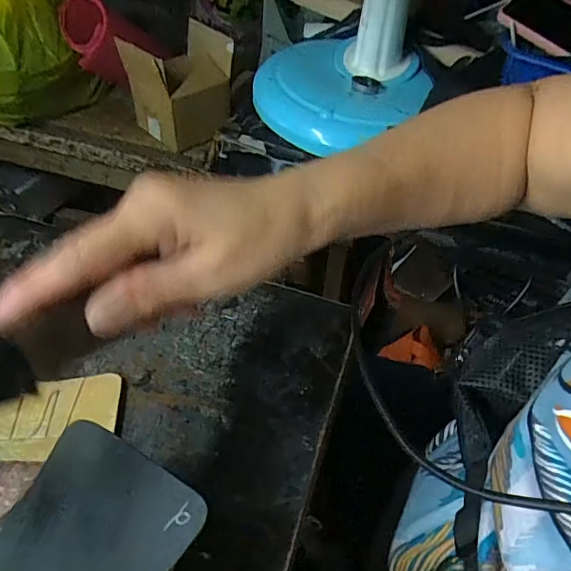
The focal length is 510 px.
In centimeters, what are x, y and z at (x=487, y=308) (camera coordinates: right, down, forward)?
(39.6, 4.5, 96.7)

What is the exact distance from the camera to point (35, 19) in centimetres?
95.9

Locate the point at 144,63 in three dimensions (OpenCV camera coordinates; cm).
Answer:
(-23.4, -37.1, 87.9)

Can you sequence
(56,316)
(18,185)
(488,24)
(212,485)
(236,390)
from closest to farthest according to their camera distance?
(56,316)
(212,485)
(236,390)
(488,24)
(18,185)

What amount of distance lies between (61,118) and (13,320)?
3.117 feet

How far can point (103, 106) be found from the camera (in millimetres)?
1143

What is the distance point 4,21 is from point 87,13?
0.153m

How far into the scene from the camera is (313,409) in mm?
318

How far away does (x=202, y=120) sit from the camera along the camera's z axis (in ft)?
3.042

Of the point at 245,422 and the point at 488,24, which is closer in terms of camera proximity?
the point at 245,422

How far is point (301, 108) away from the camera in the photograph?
0.666 metres

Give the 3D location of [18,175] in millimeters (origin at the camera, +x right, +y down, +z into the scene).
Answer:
(-581, -240, 1157)

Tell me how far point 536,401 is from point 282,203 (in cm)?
16.7

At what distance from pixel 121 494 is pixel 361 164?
8.02 inches

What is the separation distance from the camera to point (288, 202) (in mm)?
249

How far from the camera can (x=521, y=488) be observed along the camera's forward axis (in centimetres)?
25.6

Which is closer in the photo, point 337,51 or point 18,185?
point 337,51

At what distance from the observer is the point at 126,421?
1.036 ft

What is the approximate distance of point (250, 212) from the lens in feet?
0.776

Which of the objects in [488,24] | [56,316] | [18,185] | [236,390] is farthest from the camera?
[18,185]

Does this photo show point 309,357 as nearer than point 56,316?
No

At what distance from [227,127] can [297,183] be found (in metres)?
0.487

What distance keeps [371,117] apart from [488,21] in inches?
12.16
